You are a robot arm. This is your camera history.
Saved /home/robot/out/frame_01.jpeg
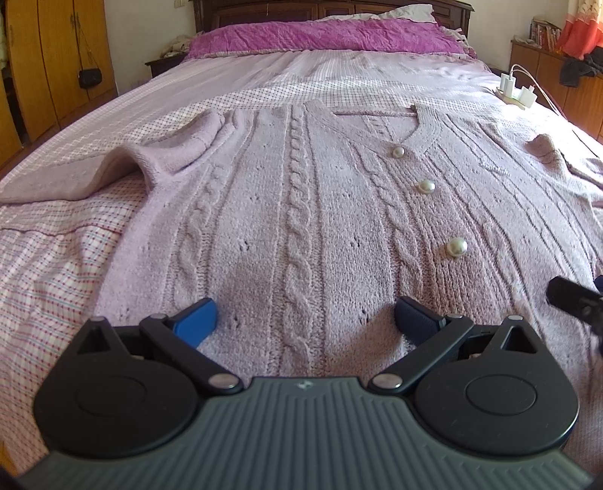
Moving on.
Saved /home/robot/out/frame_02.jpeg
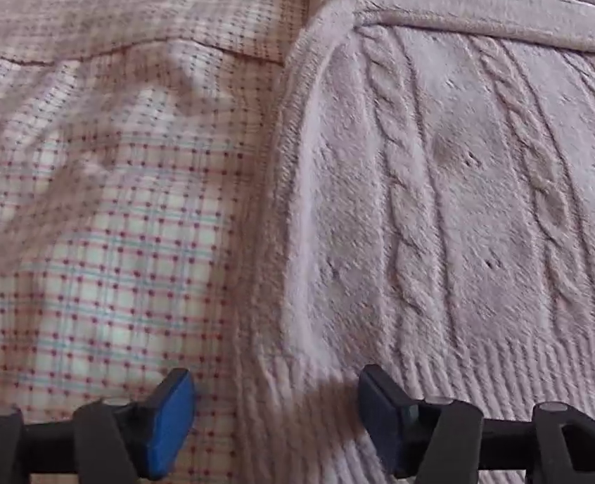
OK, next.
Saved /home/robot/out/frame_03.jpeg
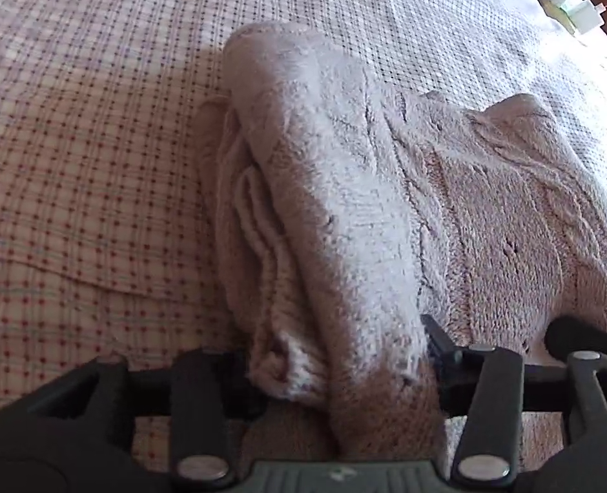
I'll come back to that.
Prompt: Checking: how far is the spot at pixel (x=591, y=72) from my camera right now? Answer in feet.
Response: 2

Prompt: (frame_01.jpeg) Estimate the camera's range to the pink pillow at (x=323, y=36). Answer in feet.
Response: 4

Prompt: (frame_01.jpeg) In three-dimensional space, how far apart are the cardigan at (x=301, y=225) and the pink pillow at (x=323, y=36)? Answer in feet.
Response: 5

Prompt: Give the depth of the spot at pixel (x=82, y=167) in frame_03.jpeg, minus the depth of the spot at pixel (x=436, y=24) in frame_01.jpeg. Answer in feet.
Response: -4

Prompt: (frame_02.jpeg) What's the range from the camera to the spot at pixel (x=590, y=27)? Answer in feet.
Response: 1

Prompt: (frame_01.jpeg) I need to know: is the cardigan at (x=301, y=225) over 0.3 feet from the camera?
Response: yes

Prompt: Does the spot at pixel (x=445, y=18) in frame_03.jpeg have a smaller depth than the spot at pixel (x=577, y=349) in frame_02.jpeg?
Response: no

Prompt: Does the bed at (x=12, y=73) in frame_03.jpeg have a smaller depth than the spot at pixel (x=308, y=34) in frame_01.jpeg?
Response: yes

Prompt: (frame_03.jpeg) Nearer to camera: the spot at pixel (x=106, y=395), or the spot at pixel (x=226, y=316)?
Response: spot at pixel (x=106, y=395)

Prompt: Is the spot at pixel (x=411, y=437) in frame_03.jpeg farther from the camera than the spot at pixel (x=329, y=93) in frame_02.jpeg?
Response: no

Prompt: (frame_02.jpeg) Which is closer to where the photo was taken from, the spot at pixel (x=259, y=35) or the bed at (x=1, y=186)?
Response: bed at (x=1, y=186)

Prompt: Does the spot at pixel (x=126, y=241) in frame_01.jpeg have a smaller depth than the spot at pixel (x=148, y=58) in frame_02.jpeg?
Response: yes

